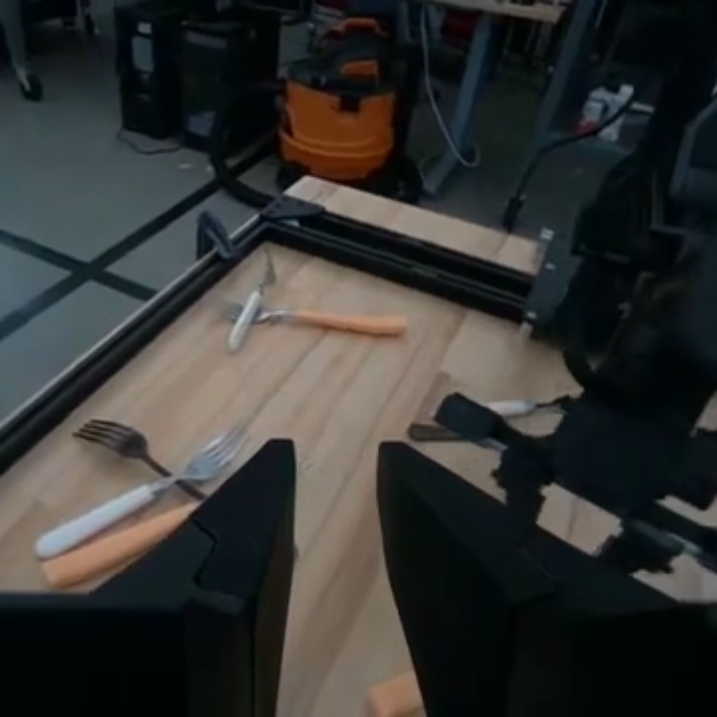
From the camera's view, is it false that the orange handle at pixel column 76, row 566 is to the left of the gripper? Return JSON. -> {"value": "no"}
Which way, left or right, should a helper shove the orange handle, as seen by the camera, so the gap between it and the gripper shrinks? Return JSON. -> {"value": "right"}
